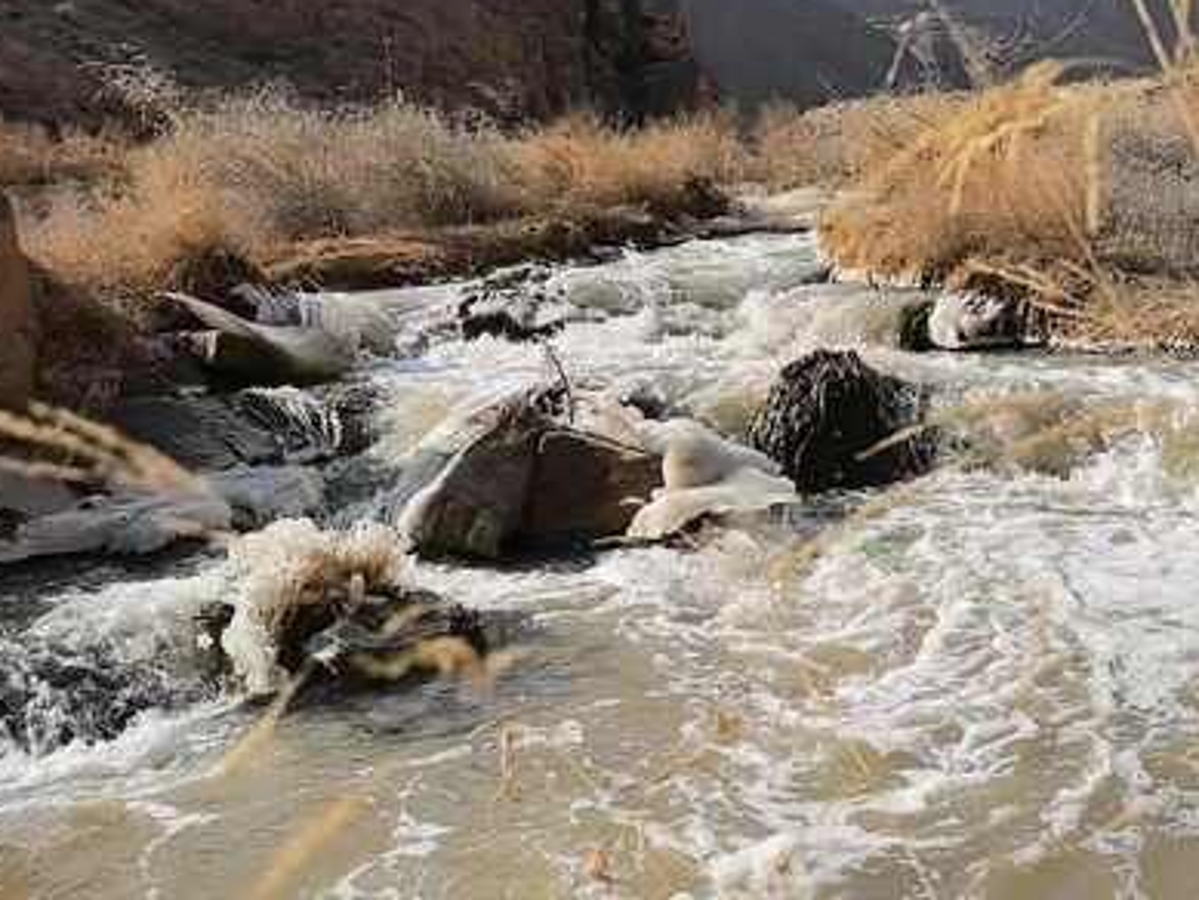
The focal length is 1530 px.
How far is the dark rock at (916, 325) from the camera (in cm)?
846.9
